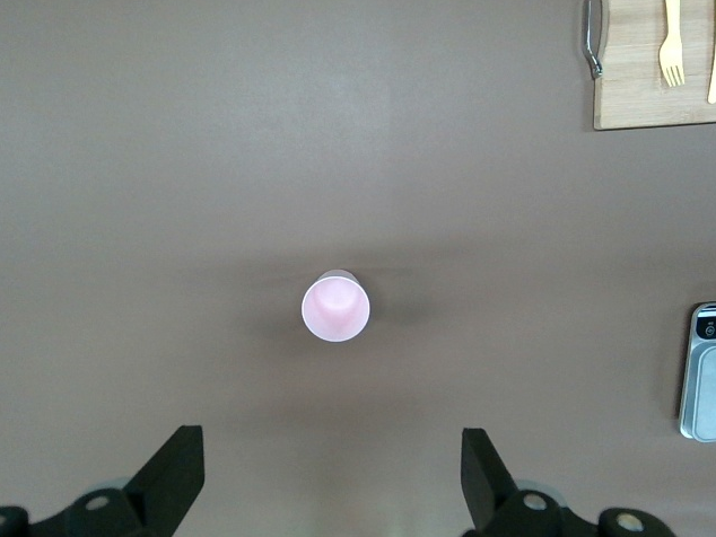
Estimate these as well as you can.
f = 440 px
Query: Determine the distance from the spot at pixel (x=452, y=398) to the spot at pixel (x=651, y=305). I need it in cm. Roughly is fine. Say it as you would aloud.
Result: Thirty centimetres.
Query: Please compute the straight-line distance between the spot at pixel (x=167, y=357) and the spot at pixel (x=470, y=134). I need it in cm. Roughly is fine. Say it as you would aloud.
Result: Forty-eight centimetres.
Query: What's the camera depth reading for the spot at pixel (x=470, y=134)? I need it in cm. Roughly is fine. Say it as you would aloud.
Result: Fifty-three centimetres.
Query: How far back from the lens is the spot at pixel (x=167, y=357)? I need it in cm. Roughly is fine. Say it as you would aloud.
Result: Fifty-eight centimetres.
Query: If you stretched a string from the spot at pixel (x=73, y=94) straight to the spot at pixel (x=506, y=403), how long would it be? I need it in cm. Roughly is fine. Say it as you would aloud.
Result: Sixty-seven centimetres.
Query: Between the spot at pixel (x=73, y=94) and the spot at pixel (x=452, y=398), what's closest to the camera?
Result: The spot at pixel (x=73, y=94).
